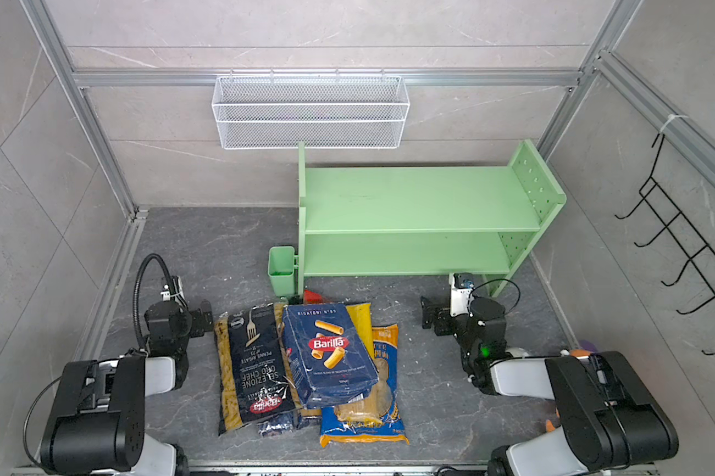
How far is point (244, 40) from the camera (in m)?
0.882
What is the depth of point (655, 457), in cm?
44.6
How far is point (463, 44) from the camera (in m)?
0.891
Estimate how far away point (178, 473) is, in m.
0.667
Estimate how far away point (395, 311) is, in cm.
100.7
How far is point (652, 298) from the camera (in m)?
0.794
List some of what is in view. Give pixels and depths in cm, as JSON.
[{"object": "white wire mesh basket", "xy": [378, 119], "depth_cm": 89.6}]
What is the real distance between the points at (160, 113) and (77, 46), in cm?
22.0
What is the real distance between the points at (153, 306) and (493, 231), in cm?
80.4
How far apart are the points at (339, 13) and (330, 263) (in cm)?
54.1
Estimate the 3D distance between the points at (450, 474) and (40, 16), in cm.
122.2
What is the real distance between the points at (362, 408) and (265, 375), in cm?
20.1
